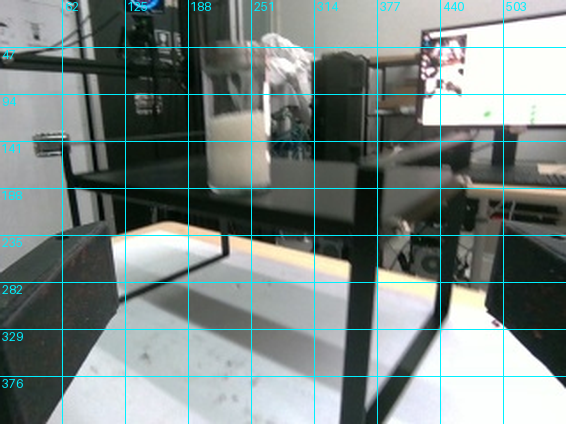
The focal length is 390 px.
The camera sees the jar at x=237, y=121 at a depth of 25.7 centimeters.
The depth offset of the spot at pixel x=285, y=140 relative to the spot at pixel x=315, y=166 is 205.9 centimeters.
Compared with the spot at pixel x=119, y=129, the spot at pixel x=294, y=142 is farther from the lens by 56.2 centimeters.
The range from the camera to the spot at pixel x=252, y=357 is 33.1 centimeters.
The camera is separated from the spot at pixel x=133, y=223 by 202.4 centimeters.
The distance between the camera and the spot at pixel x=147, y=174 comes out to 38.2 centimeters.
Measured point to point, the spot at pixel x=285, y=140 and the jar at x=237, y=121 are 223.3 centimeters apart.
